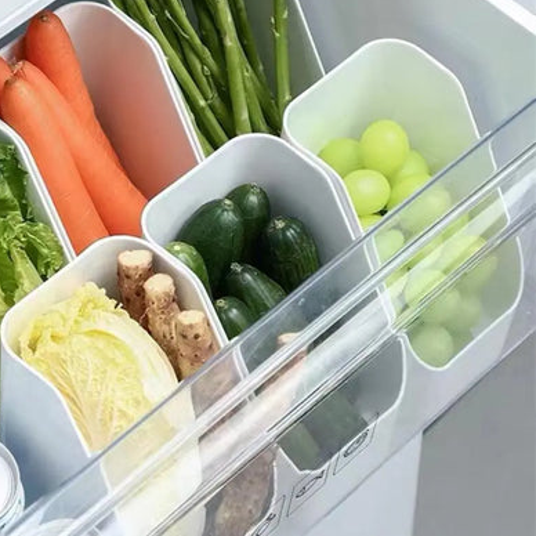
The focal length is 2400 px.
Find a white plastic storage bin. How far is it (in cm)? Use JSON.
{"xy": [330, 242], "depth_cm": 161.6}
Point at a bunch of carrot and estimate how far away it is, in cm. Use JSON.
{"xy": [62, 133], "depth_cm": 162.2}
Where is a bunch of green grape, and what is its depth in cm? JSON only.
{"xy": [433, 263], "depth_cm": 152.7}
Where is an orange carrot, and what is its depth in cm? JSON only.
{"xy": [53, 160], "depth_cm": 160.5}
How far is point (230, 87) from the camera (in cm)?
168.3
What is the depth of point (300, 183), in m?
1.612
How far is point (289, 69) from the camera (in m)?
1.742
